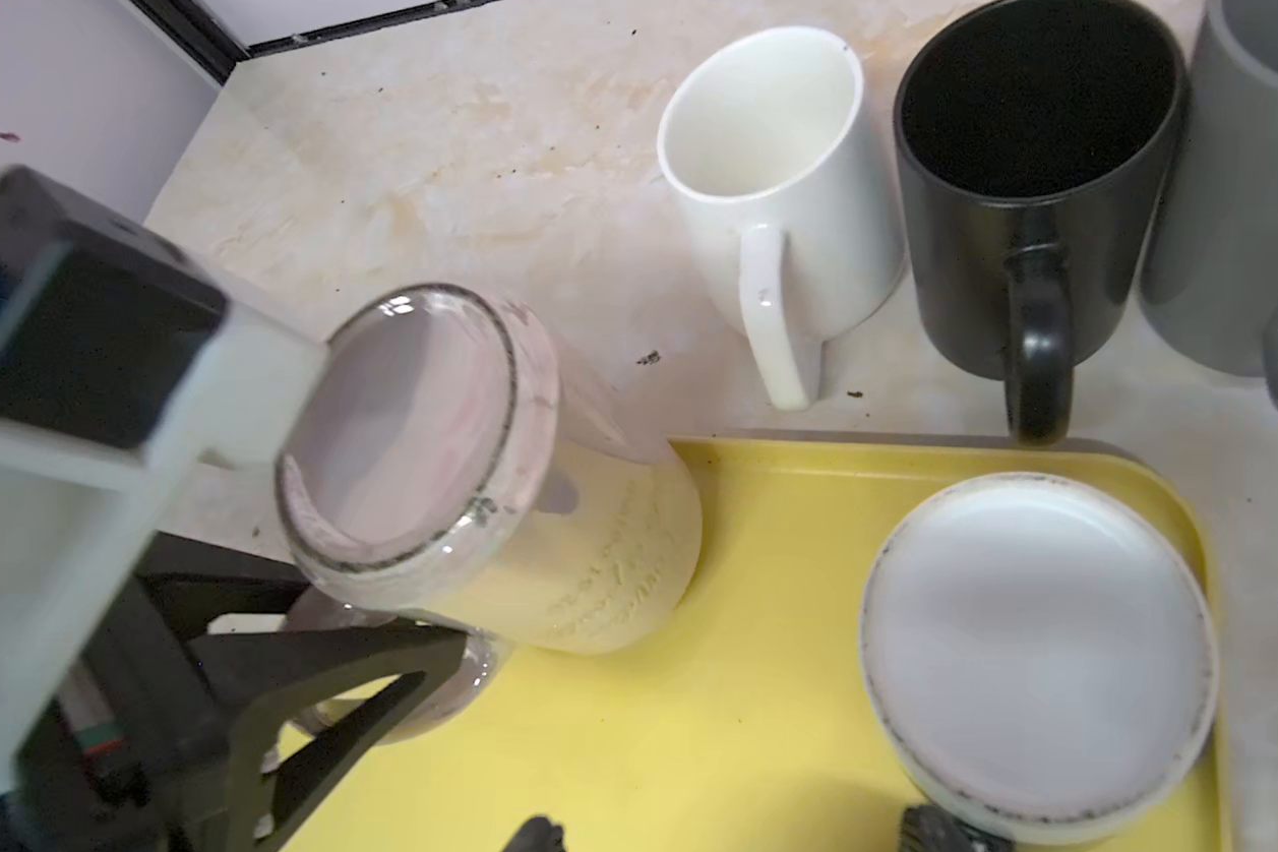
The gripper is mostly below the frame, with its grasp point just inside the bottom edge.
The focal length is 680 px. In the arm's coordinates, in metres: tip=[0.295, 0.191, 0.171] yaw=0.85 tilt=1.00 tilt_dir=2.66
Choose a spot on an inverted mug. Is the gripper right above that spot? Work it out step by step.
Inverted mug: at (1037, 639)
Going straight down, the gripper lands at: (889, 848)
Error right in the image ~ 0.050 m
Error up in the image ~ 0.034 m
Image right, in the arm's axes = (cos(yaw), sin(yaw)) = (cos(0.85), sin(0.85)) = (0.660, 0.751)
Image up, in the arm's axes = (-sin(yaw), cos(yaw)) = (-0.751, 0.660)
Move = error right * image right + error up * image up = 0.050 * (0.660, 0.751) + 0.034 * (-0.751, 0.660) = (0.007, 0.060) m
Target = tip + move = (0.295, 0.191) + (0.007, 0.060) = (0.302, 0.251) m
Length of the move = sqrt(0.007**2 + 0.060**2) = 0.060 m
Lined up (within 0.02 m)? 0.060 >= 0.02, so no
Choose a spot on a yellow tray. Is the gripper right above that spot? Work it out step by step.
Yellow tray: at (732, 639)
Going straight down, the gripper lands at: (889, 848)
Error right in the image ~ -0.052 m
Error up in the image ~ 0.068 m
Image right, in the arm's axes = (cos(yaw), sin(yaw)) = (cos(0.85), sin(0.85)) = (0.660, 0.751)
Image up, in the arm's axes = (-sin(yaw), cos(yaw)) = (-0.751, 0.660)
Move = error right * image right + error up * image up = -0.052 * (0.660, 0.751) + 0.068 * (-0.751, 0.660) = (-0.085, 0.006) m
Target = tip + move = (0.295, 0.191) + (-0.085, 0.006) = (0.210, 0.197) m
Length of the move = sqrt((-0.085)**2 + 0.006**2) = 0.085 m
Lined up (within 0.02 m)? 0.085 >= 0.02, so no
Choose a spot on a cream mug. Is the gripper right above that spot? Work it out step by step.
Cream mug: at (521, 532)
Going straight down, the gripper lands at: (889, 848)
Error right in the image ~ -0.065 m
Error up in the image ~ 0.067 m
Image right, in the arm's axes = (cos(yaw), sin(yaw)) = (cos(0.85), sin(0.85)) = (0.660, 0.751)
Image up, in the arm's axes = (-sin(yaw), cos(yaw)) = (-0.751, 0.660)
Move = error right * image right + error up * image up = -0.065 * (0.660, 0.751) + 0.067 * (-0.751, 0.660) = (-0.093, -0.005) m
Target = tip + move = (0.295, 0.191) + (-0.093, -0.005) = (0.202, 0.186) m
Length of the move = sqrt((-0.093)**2 + (-0.005)**2) = 0.093 m
Lined up (within 0.02 m)? 0.093 >= 0.02, so no
